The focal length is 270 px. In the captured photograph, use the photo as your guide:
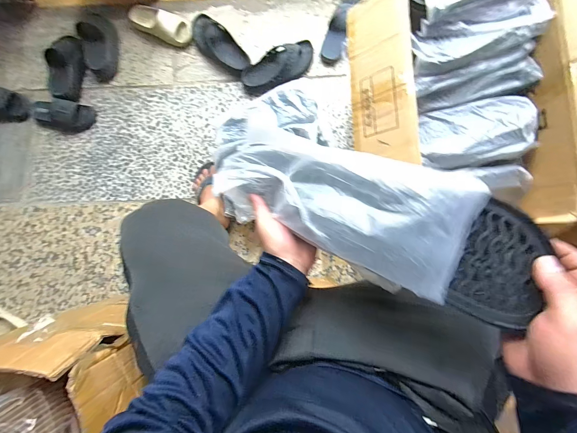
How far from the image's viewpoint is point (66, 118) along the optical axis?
3.060 ft

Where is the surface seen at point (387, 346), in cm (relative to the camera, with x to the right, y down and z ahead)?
(13.2, 17.2, 35.6)

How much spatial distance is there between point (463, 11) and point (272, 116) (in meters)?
0.503

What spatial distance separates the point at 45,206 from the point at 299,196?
1.027 meters

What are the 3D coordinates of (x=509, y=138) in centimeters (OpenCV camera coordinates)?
(51.3, -18.0, 60.1)

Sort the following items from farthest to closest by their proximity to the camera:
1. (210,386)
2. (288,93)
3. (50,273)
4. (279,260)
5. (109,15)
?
(109,15) > (50,273) > (288,93) > (279,260) > (210,386)

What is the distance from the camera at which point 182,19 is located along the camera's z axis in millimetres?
926

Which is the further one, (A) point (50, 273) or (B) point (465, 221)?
(A) point (50, 273)

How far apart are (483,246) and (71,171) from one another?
1184 mm

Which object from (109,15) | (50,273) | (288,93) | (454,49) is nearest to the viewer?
(454,49)

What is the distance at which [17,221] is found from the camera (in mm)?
931

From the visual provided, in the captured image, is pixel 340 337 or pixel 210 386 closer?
pixel 210 386

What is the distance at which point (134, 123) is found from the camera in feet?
3.115

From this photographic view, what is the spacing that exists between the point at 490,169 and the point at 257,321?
0.644 meters

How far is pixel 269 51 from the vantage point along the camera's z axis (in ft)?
2.922

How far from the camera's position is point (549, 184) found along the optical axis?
0.580 meters

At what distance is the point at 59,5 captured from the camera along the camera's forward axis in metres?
1.054

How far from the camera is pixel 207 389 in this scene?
0.279 metres

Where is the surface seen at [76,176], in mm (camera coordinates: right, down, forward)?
(-724, -137, 949)

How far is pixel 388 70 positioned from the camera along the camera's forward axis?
598 mm

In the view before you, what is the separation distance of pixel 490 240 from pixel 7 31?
172.3 centimetres

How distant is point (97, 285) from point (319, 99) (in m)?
0.941

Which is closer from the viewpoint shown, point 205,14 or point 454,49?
point 454,49
